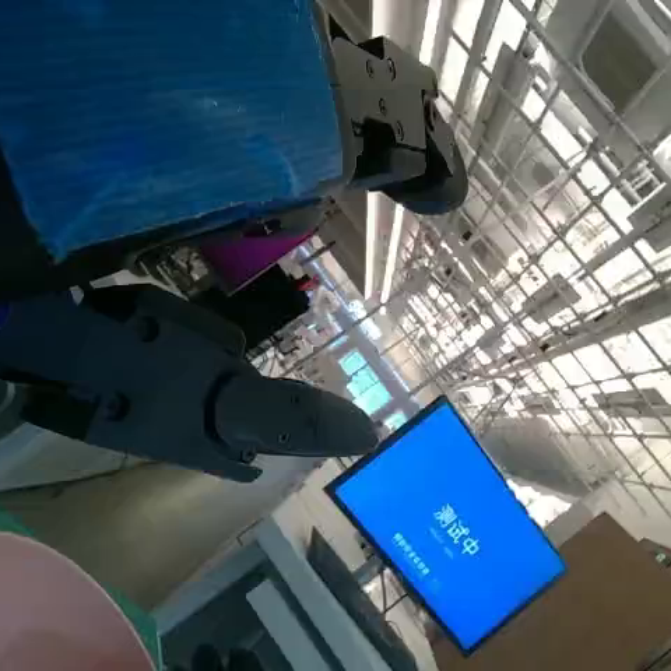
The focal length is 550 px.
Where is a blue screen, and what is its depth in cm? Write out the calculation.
Location: (449, 537)
Edge pixels: (394, 572), (506, 482)
Size in pixels = sqrt((506 - 394)^2 + (572 - 482)^2) = 144 px
True size: about 30.8 cm
Distance = focal length * true size / size in pixels = 550 * 30.8 / 144 = 117.6 cm
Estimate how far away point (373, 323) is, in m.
5.982
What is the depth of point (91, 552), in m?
1.650
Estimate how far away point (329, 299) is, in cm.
569.1
